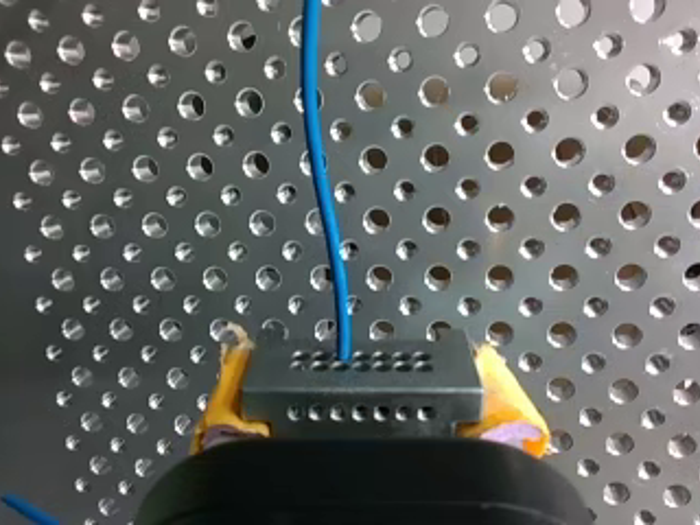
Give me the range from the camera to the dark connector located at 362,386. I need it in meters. 0.111 meters.
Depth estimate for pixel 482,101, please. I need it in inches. 8.0 inches.
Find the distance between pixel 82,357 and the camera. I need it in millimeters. 256 millimeters.
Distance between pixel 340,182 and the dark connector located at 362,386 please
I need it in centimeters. 11.8 centimeters.
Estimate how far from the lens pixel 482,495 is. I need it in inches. 3.0 inches.
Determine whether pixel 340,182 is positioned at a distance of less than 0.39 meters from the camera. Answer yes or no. Yes.
